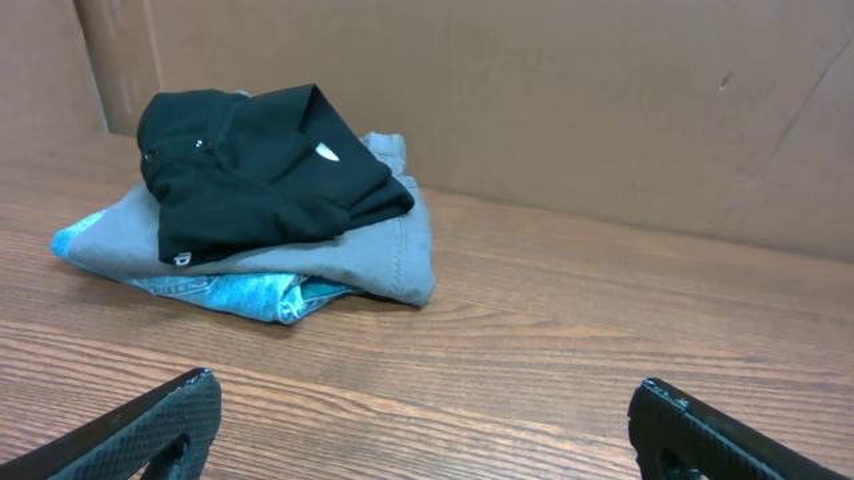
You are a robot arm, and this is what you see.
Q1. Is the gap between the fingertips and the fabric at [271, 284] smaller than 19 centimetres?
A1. no

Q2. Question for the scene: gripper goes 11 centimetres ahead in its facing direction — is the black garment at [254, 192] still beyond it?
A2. yes

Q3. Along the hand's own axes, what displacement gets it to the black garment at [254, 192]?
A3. 135 millimetres left, 42 millimetres down, 247 millimetres forward

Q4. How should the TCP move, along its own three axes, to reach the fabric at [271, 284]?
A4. 117 millimetres left, 99 millimetres down, 205 millimetres forward

